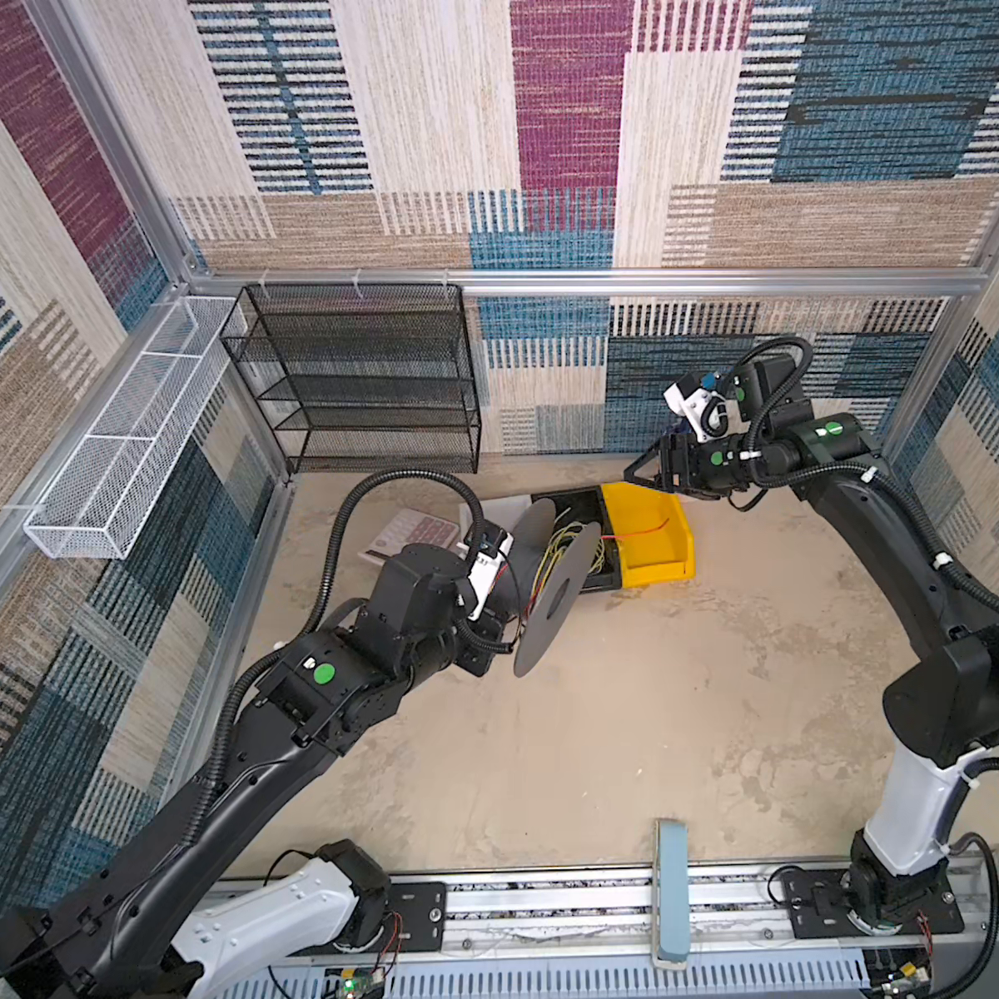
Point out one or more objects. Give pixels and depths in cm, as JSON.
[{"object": "black mesh shelf rack", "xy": [357, 370], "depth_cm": 112.2}, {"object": "white wire mesh basket", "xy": [98, 503], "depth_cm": 71.5}, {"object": "aluminium base rail", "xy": [527, 918], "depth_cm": 75.6}]
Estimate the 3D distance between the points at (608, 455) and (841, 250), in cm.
53.4
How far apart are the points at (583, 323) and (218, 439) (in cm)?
64.1
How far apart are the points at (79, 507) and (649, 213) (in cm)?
82.5
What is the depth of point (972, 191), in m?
0.910
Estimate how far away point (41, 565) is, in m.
0.691
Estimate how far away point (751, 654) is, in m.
0.969
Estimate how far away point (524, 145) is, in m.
0.833
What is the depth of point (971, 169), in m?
0.886
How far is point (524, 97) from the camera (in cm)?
79.0
